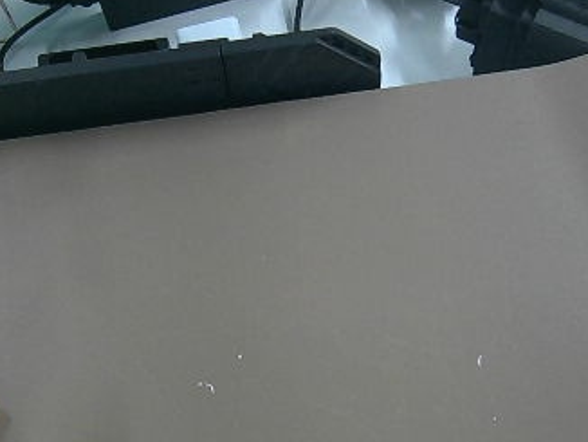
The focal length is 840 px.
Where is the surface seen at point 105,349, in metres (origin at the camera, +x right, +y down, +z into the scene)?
(-0.115, 0.079, 0.516)

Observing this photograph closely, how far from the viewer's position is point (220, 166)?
568mm

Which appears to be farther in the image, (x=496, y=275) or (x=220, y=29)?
(x=220, y=29)

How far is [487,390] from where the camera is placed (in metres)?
0.495

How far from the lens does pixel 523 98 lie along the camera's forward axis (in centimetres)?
58.2

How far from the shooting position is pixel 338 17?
0.746 meters

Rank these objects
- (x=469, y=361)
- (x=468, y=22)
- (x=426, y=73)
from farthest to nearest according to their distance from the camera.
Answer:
(x=426, y=73)
(x=468, y=22)
(x=469, y=361)

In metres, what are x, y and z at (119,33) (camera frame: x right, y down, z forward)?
(-0.148, -0.160, 0.746)

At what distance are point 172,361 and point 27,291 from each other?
0.104 metres

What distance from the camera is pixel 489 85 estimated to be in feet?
1.928

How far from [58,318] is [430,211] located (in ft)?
0.805

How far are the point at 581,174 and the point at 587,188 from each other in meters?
0.011

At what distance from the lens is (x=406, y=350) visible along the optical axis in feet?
1.665

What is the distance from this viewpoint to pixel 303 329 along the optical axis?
20.32 inches

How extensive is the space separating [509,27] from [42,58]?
0.355 m

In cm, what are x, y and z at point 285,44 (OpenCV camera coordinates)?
(-0.5, -11.2, 55.2)

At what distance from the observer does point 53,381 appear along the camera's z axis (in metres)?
0.508

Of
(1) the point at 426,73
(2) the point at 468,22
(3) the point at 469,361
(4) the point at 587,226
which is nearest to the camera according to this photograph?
(3) the point at 469,361

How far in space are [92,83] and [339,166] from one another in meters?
0.168

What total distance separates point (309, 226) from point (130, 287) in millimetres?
120

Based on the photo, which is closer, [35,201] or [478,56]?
[35,201]

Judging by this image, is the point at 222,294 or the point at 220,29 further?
the point at 220,29

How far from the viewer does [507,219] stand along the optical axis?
0.544 m
